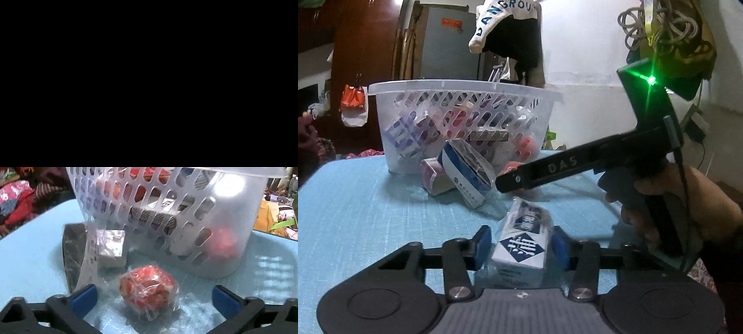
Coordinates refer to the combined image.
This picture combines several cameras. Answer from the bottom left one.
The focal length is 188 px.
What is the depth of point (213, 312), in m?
0.155
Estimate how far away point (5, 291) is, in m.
0.176
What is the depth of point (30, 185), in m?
1.510
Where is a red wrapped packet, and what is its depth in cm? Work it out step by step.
Location: (149, 291)
Endpoints: (125, 302), (170, 276)
Apparent size = √((170 - 125)² + (302 - 276)²) = 52 px
Real size ≈ 4.1 cm
Distance = focal length × real size / apparent size = 188 × 4.1 / 52 = 14.8 cm
